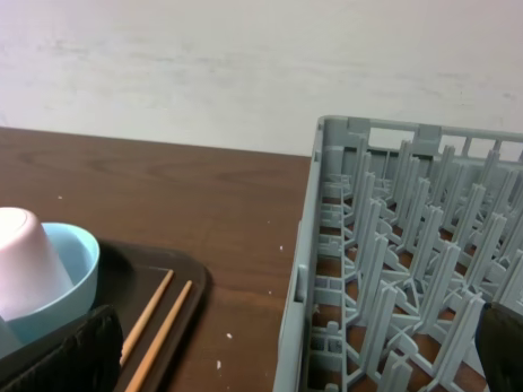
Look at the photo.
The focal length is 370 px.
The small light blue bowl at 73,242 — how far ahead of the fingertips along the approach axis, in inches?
~7.9 in
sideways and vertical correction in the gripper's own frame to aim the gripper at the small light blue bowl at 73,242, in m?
0.189 m to the left and 0.092 m down
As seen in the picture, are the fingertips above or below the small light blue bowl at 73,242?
below
